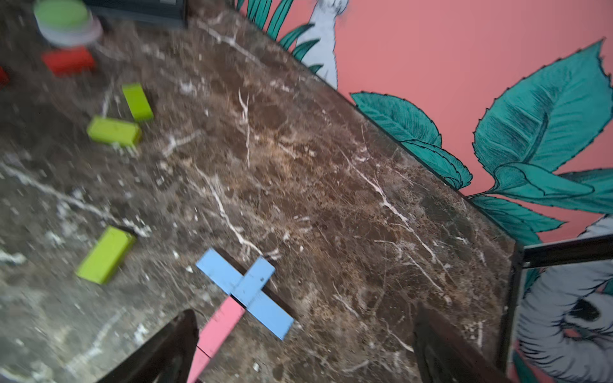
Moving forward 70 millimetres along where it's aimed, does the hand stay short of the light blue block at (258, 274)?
Yep.
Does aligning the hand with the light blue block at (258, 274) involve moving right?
Nope.
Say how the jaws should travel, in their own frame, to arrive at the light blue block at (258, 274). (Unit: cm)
6.5 centimetres to the left, 14.0 centimetres down, 16.4 centimetres forward.
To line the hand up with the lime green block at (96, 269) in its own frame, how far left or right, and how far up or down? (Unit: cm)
25.2 centimetres to the left, 10.1 centimetres down.
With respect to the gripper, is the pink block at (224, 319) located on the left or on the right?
Left.
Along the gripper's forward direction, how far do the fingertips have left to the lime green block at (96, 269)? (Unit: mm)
131 millimetres.
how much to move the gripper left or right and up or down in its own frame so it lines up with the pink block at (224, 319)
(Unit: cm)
10.2 centimetres to the left, 16.6 centimetres down.
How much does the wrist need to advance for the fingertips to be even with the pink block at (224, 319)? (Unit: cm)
11.7 centimetres.
